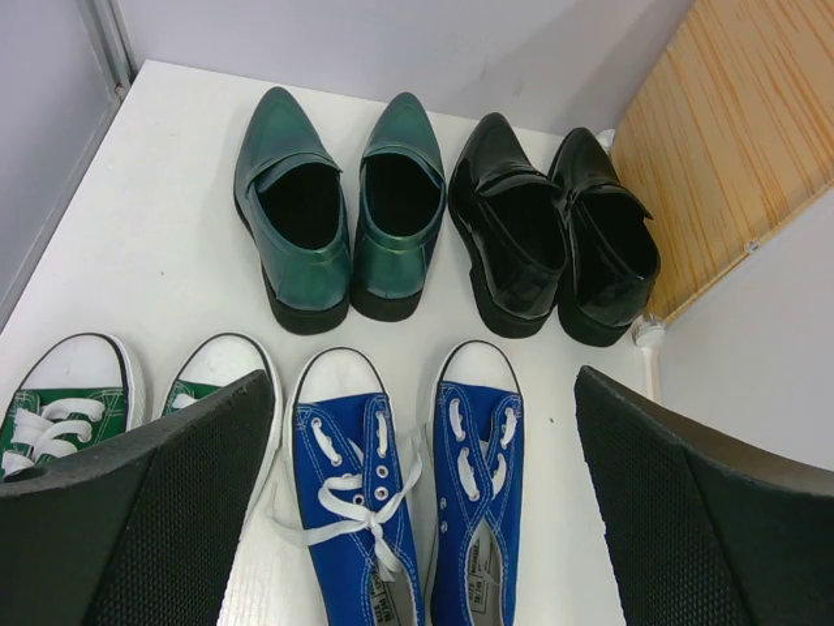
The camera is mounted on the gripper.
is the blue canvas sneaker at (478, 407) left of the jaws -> No.
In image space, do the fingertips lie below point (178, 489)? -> No.
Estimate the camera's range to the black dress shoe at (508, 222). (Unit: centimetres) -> 51.3 centimeters.
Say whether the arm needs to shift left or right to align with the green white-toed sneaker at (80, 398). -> Left.
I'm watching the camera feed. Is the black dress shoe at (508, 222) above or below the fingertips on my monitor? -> Above.
